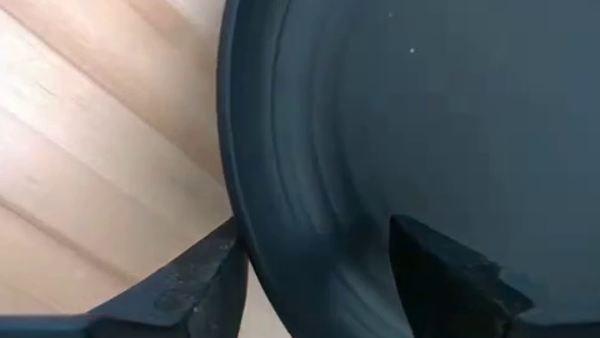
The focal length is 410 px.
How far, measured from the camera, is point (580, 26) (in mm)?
134

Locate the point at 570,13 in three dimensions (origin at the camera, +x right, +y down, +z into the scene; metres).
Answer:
(0.088, -0.051, 0.133)

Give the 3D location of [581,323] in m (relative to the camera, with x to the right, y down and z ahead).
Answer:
(0.033, 0.018, 0.049)

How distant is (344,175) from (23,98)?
0.09m

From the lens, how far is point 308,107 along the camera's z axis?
0.375 ft

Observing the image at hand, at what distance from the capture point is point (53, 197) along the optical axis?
0.10m

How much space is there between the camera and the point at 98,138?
10.3 centimetres

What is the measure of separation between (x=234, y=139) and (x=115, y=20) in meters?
0.04

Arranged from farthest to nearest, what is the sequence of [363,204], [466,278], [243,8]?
[363,204] → [243,8] → [466,278]

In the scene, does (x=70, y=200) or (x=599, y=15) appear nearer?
(x=70, y=200)

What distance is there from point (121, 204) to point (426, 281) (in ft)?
0.26

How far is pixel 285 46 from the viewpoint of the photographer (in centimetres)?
11.0

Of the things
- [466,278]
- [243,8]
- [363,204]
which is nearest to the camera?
[466,278]

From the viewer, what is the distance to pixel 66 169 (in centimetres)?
10.2

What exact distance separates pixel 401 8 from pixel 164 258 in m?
0.10

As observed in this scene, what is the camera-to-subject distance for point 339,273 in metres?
0.12

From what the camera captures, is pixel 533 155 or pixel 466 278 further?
pixel 533 155

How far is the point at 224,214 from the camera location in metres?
0.12

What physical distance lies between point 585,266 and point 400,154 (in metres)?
0.08

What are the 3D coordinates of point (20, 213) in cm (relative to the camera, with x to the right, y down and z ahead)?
(-7.0, 1.1, 9.9)

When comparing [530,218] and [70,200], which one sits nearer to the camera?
[70,200]

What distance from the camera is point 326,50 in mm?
115

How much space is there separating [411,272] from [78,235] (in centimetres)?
8.4
